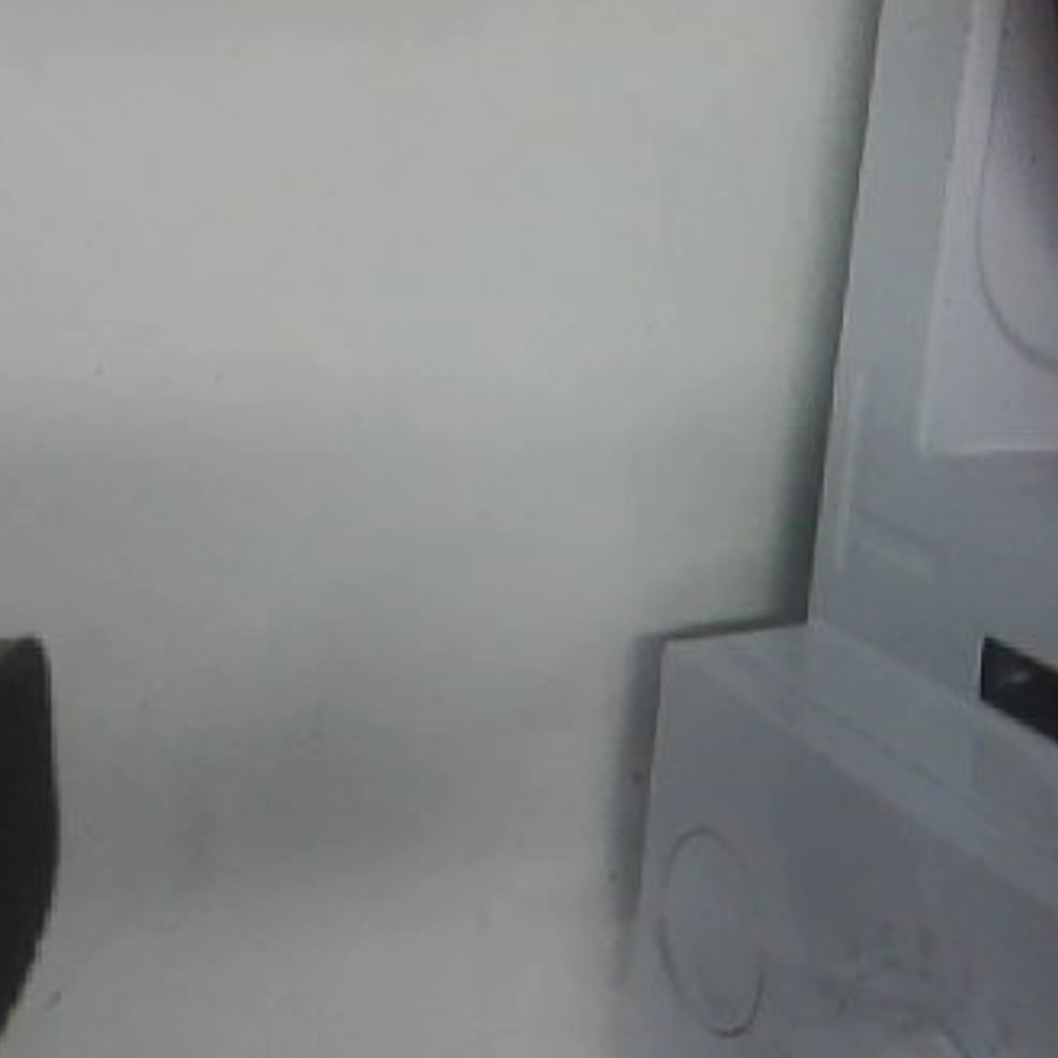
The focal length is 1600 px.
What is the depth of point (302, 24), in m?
0.294
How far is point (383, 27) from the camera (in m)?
0.300
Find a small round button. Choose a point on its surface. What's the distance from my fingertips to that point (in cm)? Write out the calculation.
Where the fingertips would meet: pixel (577, 759), depth ≈ 12.0 cm
Small round button: pixel (713, 947), depth ≈ 30.4 cm
Ahead = object depth - fingertip depth = 30.4 - 12.0 = 18.4 cm
Right of the fingertips ≈ 2.6 cm
Down from the fingertips ≈ 8.3 cm
Distance = √(ahead² + right² + down²) = √(18.4² + 2.6² + 8.3²) = 20.4 cm
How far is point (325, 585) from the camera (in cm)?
31.2
